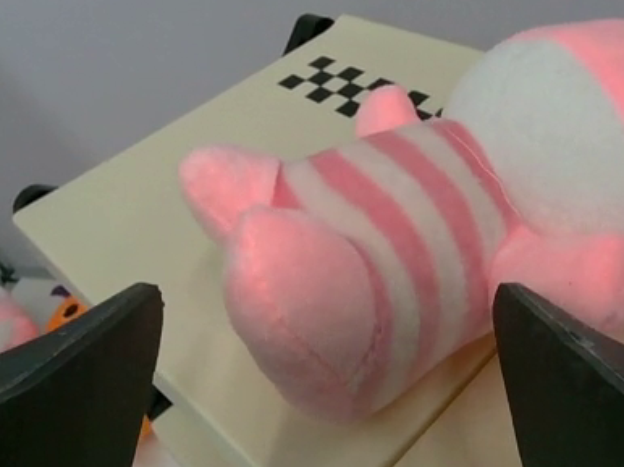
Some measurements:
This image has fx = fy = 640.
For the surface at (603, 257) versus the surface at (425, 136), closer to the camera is the surface at (603, 257).
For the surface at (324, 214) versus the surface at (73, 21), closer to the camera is the surface at (324, 214).
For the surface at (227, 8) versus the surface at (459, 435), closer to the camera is the surface at (459, 435).
